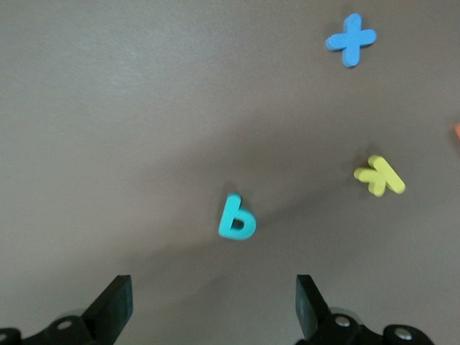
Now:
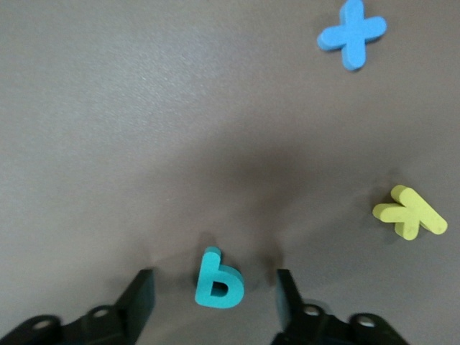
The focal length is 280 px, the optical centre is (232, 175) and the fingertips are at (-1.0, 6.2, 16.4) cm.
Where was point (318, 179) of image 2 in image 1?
[316, 147]
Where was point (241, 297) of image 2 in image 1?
[253, 231]
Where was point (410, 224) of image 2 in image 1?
[379, 184]
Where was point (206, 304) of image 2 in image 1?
[226, 236]
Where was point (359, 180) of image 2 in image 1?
[345, 150]
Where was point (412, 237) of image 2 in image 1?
[380, 194]
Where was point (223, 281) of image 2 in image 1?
[241, 219]
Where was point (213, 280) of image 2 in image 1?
[233, 218]
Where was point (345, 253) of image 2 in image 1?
[331, 204]
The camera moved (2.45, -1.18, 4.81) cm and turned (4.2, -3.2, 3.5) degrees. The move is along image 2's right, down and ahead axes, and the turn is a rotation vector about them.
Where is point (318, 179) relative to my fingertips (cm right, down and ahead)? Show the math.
Same point in image 1: (316, 147)
Lens distortion: small, but there's too little parallax to triangulate reliably
Depth ≈ 14.6 cm
Right of the camera = (x - centre x) * depth / focal length = (318 - 232) * 14.6 / 280 = 4.5 cm
Down from the camera = (y - centre y) * depth / focal length = (179 - 175) * 14.6 / 280 = 0.2 cm
Offset = (right, down, depth) - fingertips = (4.5, 0.2, 14.6) - (-1.0, 6.2, 16.4) = (5.5, -6.0, -1.8) cm
If I closed now, would that point be between the fingertips? no
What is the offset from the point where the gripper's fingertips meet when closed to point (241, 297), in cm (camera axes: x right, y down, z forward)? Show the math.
Same point in image 1: (253, 231)
Lens distortion: small
With the camera's turn undone = (253, 231) rotated by (-4.2, 3.2, -3.5) degrees = (273, 251)
Shift in y = 251 - 297 = -46 px
Pixels from centre = 251 - 175 = 76 px
Depth = (focal length * move down - pixels from centre * move ahead) / shift = (280 * (-1.18) - 76 * 4.81) / (-46) = (-330.4 - 365.56) / (-46) = -695.96 / (-46) = 15.1 cm
Right of the camera = (x - centre x) * depth / focal length = (241 - 232) * 15.1 / 280 = 0.5 cm
Down from the camera = (y - centre y) * depth / focal length = (297 - 175) * 15.1 / 280 = 6.6 cm
Offset = (right, down, depth) - fingertips = (0.5, 6.6, 15.1) - (-1.0, 6.2, 16.4) = (1.5, 0.4, -1.3) cm
If I closed now, would that point be between the fingertips? yes
